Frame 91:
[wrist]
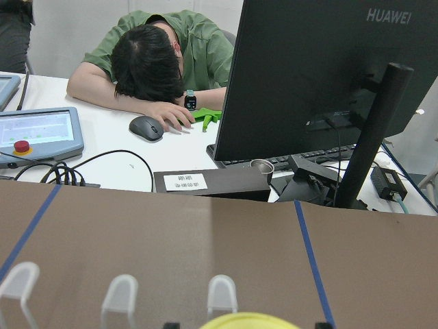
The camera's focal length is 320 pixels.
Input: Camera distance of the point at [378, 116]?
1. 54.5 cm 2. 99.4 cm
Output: 1.
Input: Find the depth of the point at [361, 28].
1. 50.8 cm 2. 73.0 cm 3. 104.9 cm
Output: 1.
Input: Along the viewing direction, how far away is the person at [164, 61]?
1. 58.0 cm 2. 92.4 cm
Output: 2.
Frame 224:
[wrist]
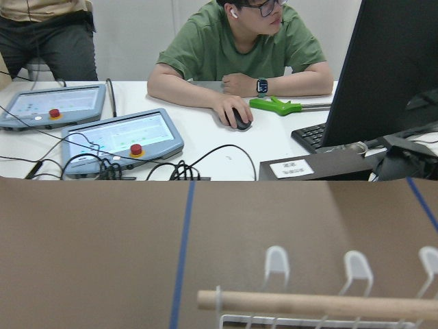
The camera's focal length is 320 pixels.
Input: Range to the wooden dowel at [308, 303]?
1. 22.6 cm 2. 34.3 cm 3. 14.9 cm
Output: 1.
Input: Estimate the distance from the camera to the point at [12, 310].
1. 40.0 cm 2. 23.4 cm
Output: 1.
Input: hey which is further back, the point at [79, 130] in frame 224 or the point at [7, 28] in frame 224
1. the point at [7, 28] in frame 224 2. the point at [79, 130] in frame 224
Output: 1.
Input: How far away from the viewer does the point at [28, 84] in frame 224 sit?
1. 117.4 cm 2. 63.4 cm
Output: 1.
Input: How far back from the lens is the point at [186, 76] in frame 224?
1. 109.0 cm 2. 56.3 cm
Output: 1.
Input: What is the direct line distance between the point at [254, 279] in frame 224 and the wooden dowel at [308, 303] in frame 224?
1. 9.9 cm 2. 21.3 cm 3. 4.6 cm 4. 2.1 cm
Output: 2.
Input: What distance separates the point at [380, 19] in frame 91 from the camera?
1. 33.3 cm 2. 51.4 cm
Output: 2.
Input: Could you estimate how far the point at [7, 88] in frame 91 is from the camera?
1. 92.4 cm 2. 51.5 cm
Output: 1.
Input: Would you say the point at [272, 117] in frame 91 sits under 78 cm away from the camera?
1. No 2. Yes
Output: 2.
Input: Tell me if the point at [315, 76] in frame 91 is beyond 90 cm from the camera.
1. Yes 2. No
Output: 2.
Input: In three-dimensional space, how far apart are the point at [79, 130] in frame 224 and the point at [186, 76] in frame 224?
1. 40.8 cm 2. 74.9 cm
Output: 1.
